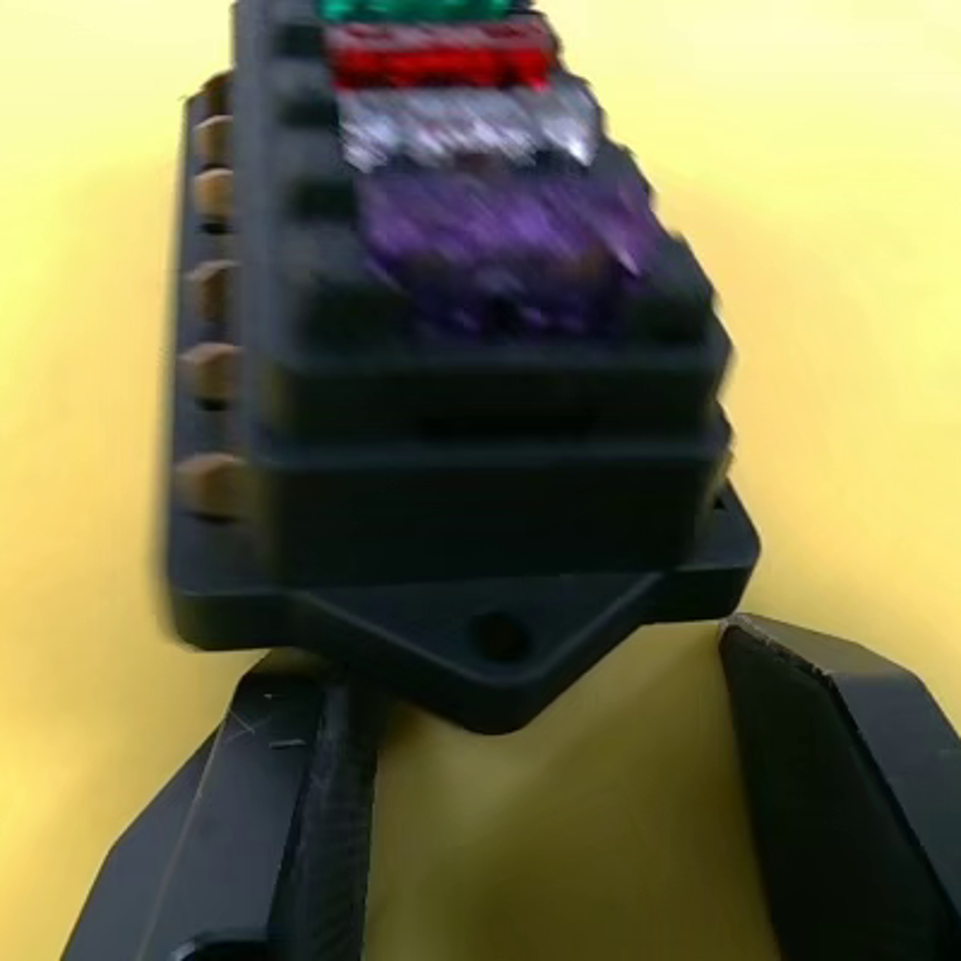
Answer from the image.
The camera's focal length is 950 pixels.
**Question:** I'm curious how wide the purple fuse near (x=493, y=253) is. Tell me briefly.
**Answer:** The width across the purple fuse near (x=493, y=253) works out to 2.2 centimetres.

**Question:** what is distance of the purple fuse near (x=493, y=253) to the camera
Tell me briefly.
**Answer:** Relative to the camera, the purple fuse near (x=493, y=253) sits at a depth of 7.2 centimetres.

